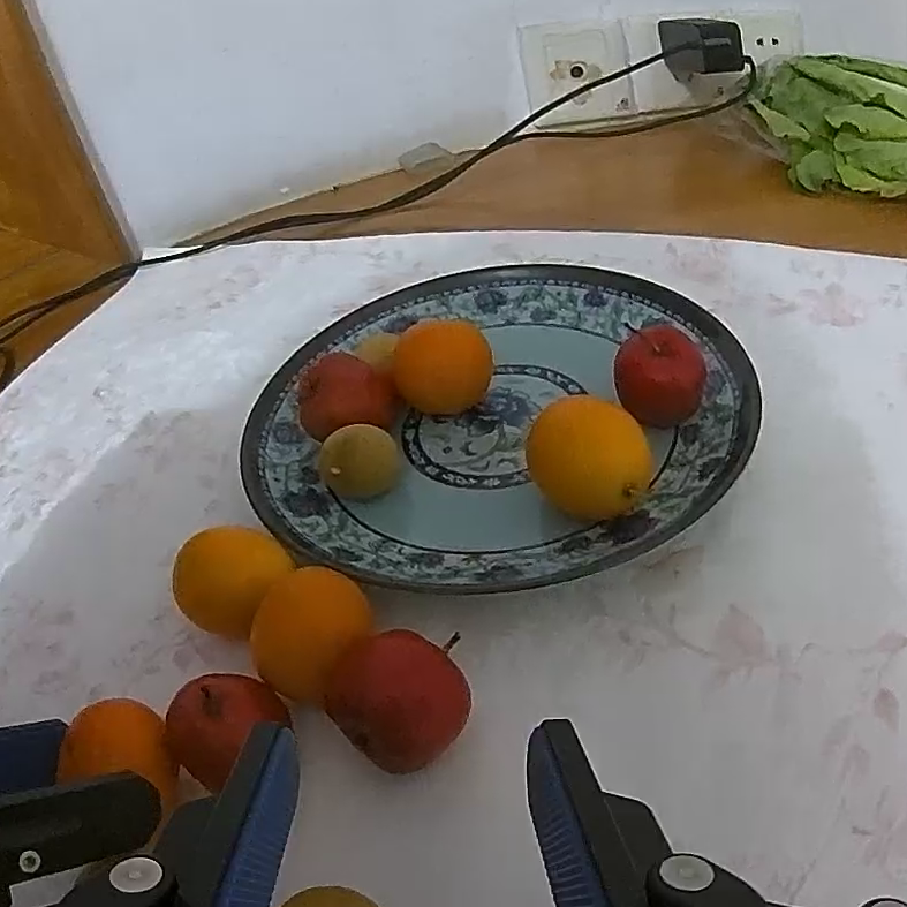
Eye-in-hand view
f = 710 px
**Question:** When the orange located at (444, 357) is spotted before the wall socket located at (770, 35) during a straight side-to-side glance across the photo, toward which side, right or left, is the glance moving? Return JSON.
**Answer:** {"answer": "right"}

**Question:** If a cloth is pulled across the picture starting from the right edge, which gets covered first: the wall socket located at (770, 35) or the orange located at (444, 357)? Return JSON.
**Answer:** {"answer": "the wall socket"}

